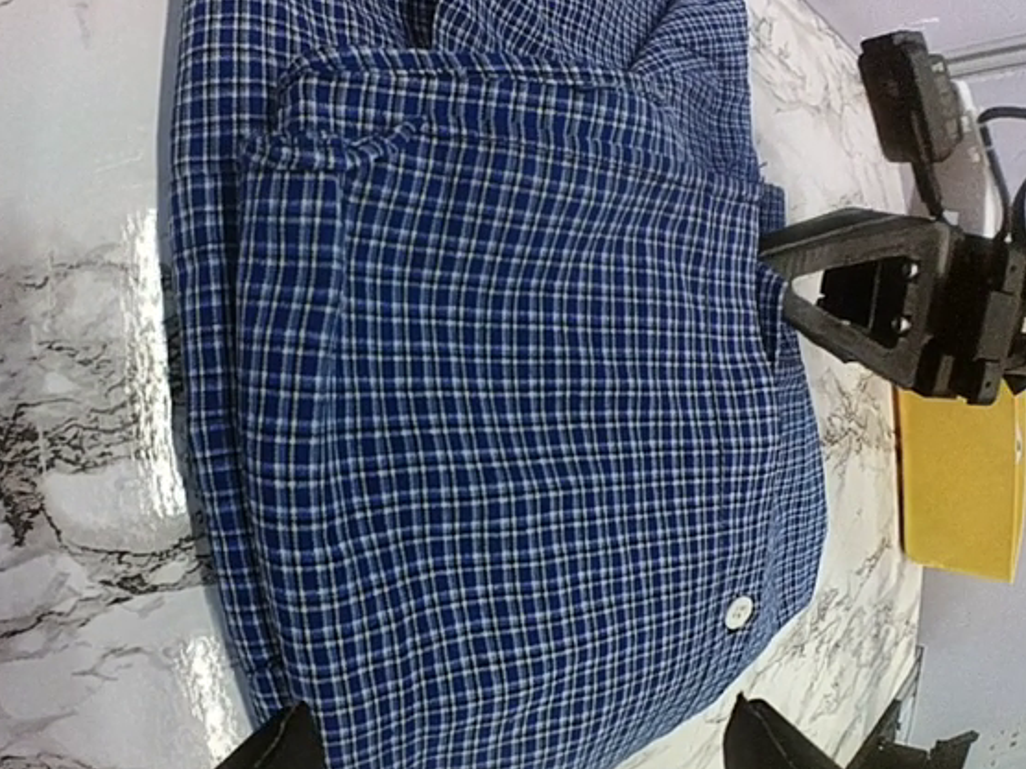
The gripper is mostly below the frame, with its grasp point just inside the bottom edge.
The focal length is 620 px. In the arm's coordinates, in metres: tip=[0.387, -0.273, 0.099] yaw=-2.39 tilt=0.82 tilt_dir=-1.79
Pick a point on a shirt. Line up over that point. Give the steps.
Shirt: at (506, 425)
Going straight down, the gripper lands at: (373, 654)
Gap right in the picture ≈ 0.040 m
Gap up in the picture ≈ 0.052 m
Picture right, in the arm's axes = (cos(yaw), sin(yaw)) = (cos(-2.39), sin(-2.39)) = (-0.731, -0.683)
Picture up, in the arm's axes = (-sin(yaw), cos(yaw)) = (0.683, -0.731)
Move = gap right · picture right + gap up · picture up = 0.040 · (-0.731, -0.683) + 0.052 · (0.683, -0.731) = (0.006, -0.065) m
New position = tip + move = (0.387, -0.273) + (0.006, -0.065) = (0.393, -0.338) m
Distance to move = √(0.006² + (-0.065)²) = 0.065 m
Lined up to begin with (within 0.02 m)? 0.065 ≥ 0.02, so no
